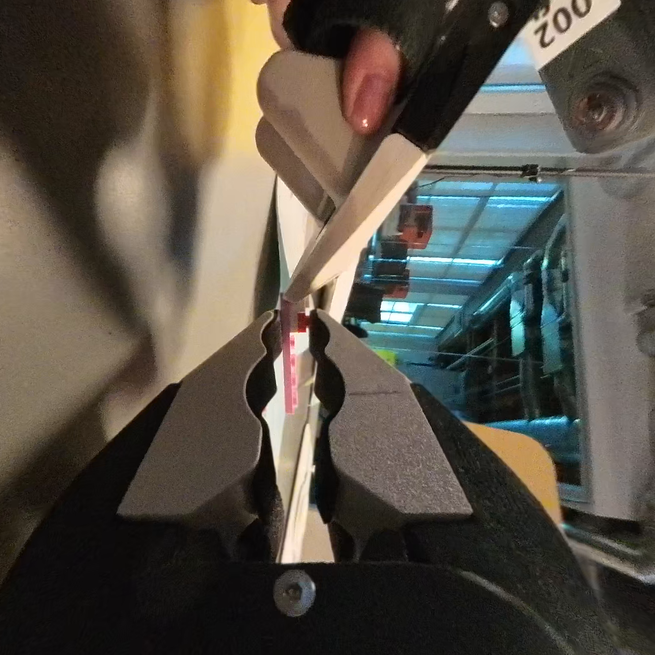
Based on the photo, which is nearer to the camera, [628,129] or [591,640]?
[591,640]

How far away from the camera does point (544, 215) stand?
178.12 inches

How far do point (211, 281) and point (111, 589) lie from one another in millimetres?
121

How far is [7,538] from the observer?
6.4 cm

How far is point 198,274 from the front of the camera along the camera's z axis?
0.460ft

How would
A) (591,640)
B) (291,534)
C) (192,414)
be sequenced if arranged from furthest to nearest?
(291,534)
(192,414)
(591,640)

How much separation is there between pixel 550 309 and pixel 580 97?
4292 mm

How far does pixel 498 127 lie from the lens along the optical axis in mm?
3377

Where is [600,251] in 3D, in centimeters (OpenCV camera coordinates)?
(215.0, -58.3, 310.3)

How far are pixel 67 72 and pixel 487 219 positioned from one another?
5.45 m

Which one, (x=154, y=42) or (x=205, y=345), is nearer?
(x=154, y=42)

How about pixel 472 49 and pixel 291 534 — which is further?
pixel 291 534

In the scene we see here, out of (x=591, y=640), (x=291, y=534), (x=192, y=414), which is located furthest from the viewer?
(x=291, y=534)

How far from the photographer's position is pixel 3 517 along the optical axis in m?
0.06

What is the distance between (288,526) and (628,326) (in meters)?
3.38

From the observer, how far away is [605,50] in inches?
6.03

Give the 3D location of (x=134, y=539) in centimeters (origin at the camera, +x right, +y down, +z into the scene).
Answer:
(-3.3, 3.6, 5.6)

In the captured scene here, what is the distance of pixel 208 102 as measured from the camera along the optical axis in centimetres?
13.9

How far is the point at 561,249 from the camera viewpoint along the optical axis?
3.83 m

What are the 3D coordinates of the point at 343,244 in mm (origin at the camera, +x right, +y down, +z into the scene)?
(4, -27, 124)

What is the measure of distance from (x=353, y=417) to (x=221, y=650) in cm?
5.1

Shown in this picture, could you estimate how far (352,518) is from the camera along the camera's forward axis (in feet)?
0.23

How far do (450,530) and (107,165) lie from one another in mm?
111
